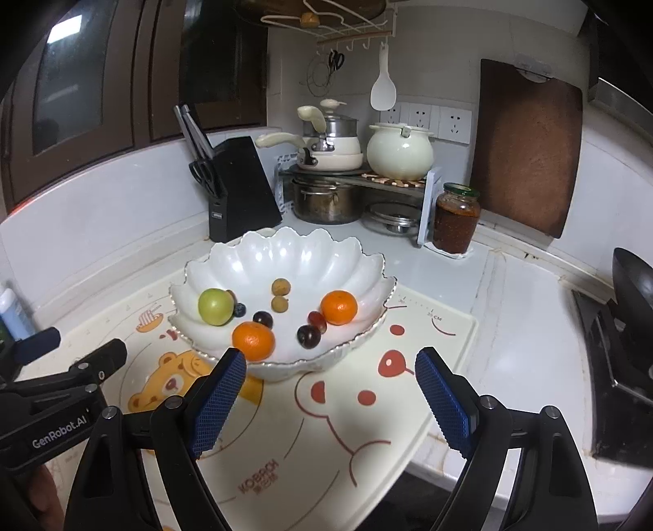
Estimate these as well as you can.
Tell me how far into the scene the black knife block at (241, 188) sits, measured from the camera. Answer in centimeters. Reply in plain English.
That's 48.5 cm.

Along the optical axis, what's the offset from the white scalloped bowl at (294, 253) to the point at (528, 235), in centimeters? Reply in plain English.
Around 8.0 cm, I think.

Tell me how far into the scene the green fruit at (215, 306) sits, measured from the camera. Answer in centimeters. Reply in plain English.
Somewhere near 29.0 cm.

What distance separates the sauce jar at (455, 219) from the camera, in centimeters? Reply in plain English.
Close to 46.8 cm.

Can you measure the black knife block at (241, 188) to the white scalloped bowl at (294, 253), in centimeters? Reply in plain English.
Close to 20.8 cm.

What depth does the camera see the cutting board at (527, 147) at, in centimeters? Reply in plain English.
Looks like 38.0 cm.

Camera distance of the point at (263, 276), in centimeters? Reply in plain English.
About 40.3 cm from the camera.

